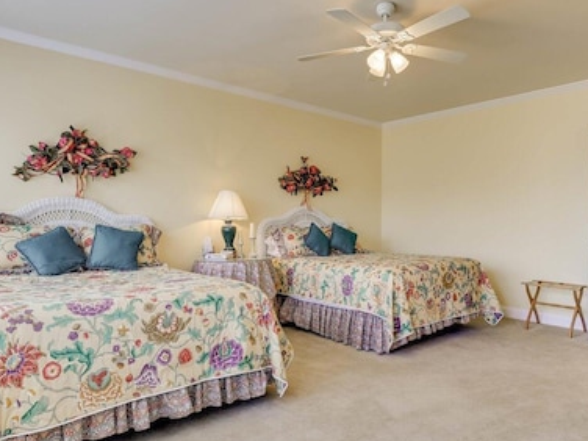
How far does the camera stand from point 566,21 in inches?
119

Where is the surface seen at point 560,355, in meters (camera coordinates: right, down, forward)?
(2.21, 1.12, 3.47)

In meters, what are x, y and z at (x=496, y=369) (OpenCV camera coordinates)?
(1.51, 1.11, 3.16)

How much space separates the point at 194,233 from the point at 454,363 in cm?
274

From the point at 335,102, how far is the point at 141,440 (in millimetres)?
4122

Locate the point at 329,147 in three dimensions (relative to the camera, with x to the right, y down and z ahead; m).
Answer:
(0.47, -0.93, 5.75)

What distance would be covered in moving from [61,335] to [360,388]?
1788mm

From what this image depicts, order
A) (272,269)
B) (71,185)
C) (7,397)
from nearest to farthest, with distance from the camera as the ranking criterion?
1. (7,397)
2. (71,185)
3. (272,269)

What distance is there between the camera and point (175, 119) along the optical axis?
4.49 metres

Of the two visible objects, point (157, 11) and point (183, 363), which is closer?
point (183, 363)

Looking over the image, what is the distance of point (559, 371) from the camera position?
3.10 m

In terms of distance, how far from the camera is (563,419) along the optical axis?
2.32m

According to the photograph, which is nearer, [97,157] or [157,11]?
[157,11]

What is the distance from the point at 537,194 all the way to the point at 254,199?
312cm

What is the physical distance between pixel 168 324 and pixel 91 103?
2493 mm

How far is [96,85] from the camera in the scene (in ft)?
13.3

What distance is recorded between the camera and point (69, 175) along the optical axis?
3.89 metres

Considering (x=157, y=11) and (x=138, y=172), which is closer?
(x=157, y=11)

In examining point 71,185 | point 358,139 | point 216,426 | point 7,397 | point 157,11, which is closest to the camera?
point 7,397

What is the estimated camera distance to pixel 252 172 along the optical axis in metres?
5.04

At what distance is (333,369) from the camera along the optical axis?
129 inches

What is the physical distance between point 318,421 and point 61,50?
3.54 metres

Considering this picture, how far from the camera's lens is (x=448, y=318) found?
404cm
